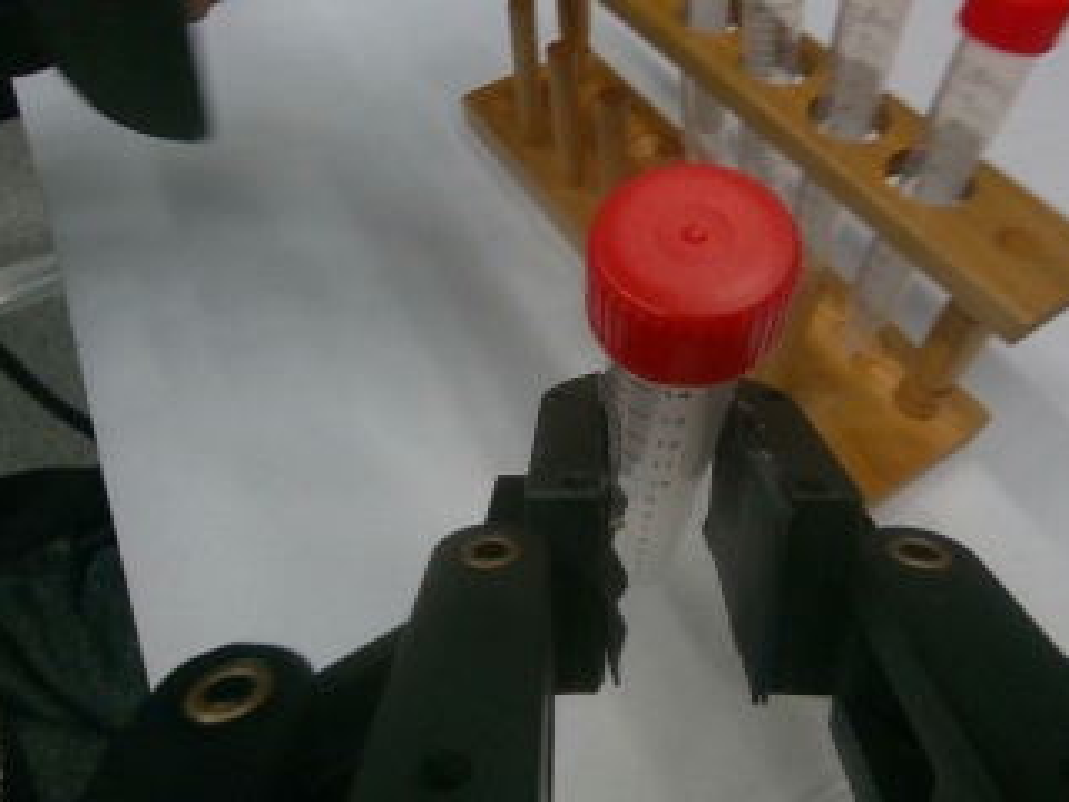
**Question:** For a two-finger grasp, how wide is the red cap at pixel (693, 242)?
**Answer:** Approximately 0.015 m.

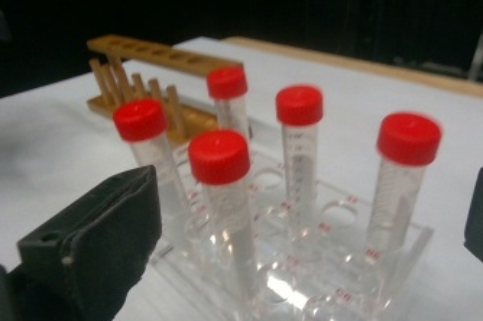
**Question:** For a two-finger grasp, how wide is the wide red screw cap at pixel (226, 78)?
**Answer:** Approximately 0.018 m.

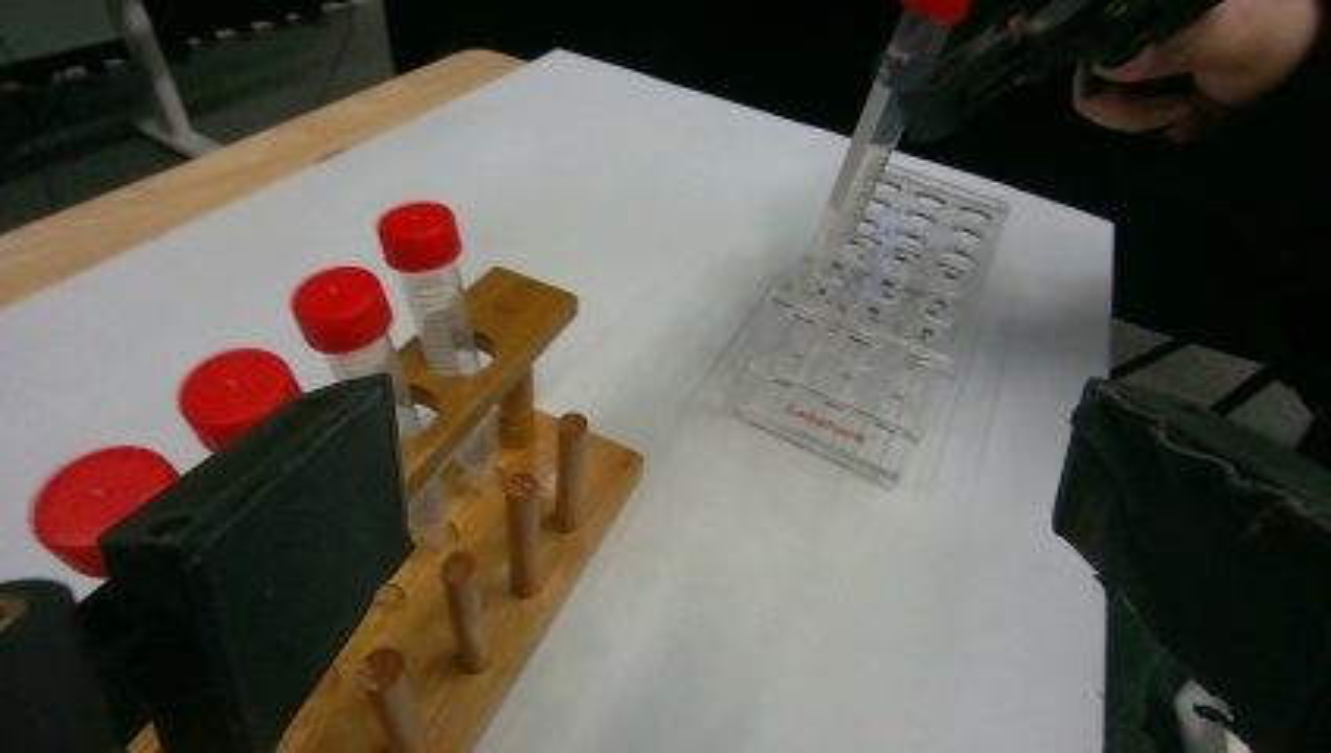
**Question:** For a two-finger grasp, how wide is the red screw cap at pixel (340, 302)?
**Answer:** Approximately 0.018 m.

